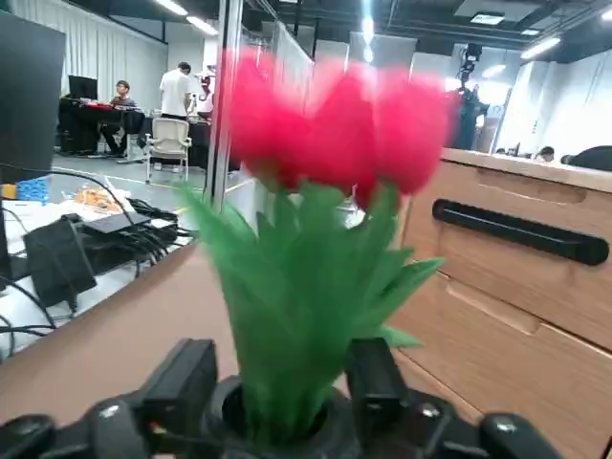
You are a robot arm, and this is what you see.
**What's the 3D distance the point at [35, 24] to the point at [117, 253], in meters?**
0.458

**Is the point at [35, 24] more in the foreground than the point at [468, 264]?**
no

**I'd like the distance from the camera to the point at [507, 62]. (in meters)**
5.742

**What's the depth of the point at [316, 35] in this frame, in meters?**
5.746

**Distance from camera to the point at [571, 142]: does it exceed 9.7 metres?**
no

